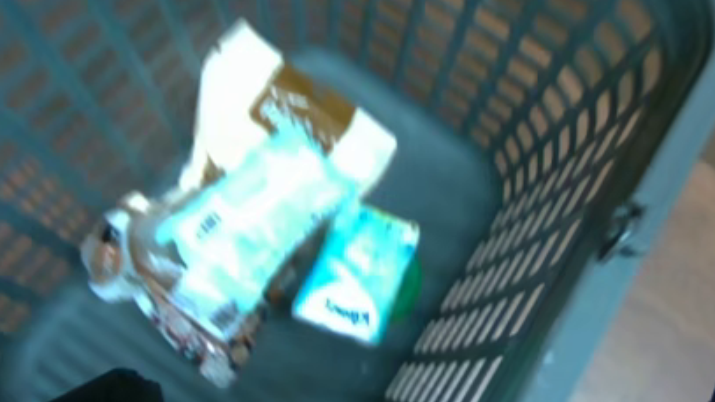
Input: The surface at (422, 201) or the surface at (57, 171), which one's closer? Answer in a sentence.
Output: I'd say the surface at (57, 171).
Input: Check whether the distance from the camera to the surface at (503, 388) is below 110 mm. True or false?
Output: false
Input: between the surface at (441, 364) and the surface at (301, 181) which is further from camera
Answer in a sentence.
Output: I'd go with the surface at (301, 181).
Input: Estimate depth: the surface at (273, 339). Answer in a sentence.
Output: That's 426 mm.
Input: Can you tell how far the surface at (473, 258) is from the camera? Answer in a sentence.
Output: The camera is 430 mm from the surface at (473, 258).
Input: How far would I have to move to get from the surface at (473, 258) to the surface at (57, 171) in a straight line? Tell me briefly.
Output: Approximately 280 mm.
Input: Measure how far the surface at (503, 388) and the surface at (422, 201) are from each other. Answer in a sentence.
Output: My estimate is 275 mm.
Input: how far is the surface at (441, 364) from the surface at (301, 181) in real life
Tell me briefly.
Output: Just about 168 mm.
